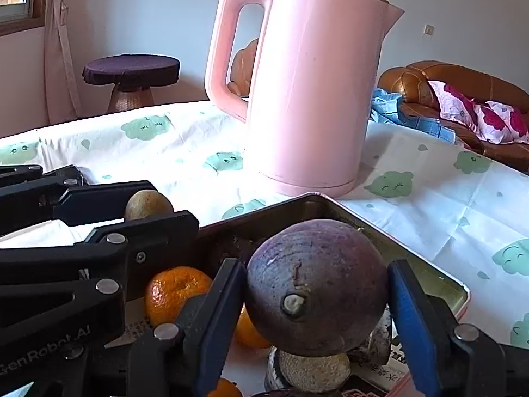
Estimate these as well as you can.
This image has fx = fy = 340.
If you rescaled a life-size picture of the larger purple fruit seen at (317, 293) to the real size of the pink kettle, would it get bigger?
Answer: Yes
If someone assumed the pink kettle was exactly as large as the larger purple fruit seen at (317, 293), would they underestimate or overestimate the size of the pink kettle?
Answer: Underestimate
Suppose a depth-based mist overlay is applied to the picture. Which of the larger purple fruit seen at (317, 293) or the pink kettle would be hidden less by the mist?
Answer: The larger purple fruit
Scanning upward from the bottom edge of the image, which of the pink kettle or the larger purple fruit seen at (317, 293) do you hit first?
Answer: The larger purple fruit
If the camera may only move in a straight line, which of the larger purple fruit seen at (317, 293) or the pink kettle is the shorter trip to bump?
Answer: The larger purple fruit
